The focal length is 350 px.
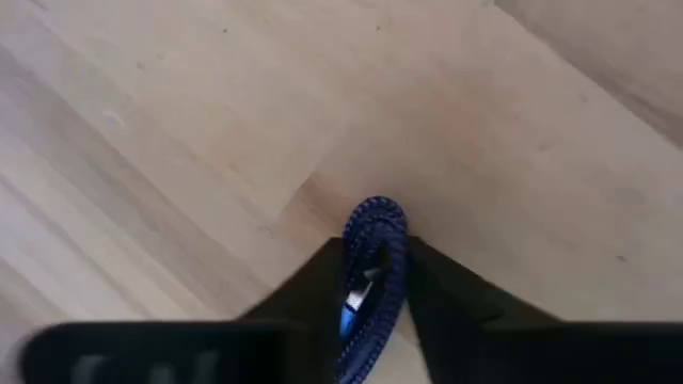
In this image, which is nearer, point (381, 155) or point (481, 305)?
point (481, 305)

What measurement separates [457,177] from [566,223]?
0.029 metres

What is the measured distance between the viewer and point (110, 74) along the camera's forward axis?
111 millimetres

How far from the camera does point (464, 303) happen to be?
6.5 cm

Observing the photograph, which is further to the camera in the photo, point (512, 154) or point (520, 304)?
point (512, 154)

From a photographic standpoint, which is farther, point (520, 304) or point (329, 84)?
point (329, 84)

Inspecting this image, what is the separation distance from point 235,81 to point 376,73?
0.041m

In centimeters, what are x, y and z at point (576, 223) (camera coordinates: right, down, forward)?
(5.8, 0.7, 8.6)

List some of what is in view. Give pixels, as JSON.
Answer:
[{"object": "blue braided USB cable", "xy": [374, 256]}]

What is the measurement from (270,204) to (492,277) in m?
0.067

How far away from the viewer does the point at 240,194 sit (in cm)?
10.8

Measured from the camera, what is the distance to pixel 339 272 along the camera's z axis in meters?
0.084

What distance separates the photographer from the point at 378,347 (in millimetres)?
101

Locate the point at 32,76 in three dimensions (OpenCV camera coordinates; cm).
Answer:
(-10.8, -4.1, 11.9)

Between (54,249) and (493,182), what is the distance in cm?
16.0

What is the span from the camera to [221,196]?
110 mm

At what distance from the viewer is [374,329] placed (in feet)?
0.326

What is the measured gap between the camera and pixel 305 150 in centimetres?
10.0
